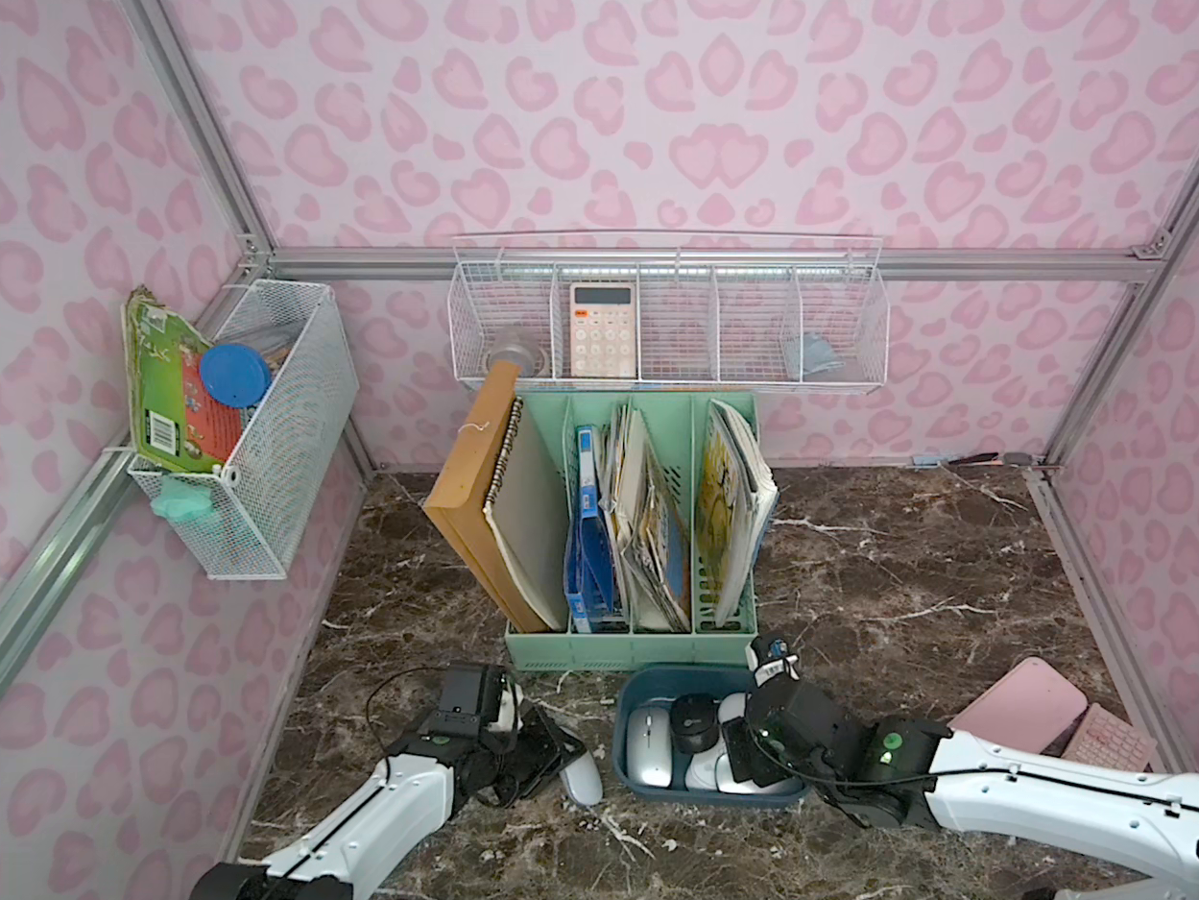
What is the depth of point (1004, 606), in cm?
105.2
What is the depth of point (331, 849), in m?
0.485
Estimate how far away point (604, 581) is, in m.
0.975
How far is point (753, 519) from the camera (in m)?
0.862
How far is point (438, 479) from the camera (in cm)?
75.9
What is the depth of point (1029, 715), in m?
0.918
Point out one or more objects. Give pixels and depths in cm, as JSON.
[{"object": "brown folder", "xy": [455, 504], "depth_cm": 73.7}, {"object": "green card package", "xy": [173, 417], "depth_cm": 70.7}, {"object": "blue folder", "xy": [590, 573], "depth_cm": 95.2}, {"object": "white calculator in basket", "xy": [603, 314], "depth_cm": 95.3}, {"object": "picture books stack", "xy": [636, 482], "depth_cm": 89.9}, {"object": "blue round lid", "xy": [238, 377], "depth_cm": 76.0}]
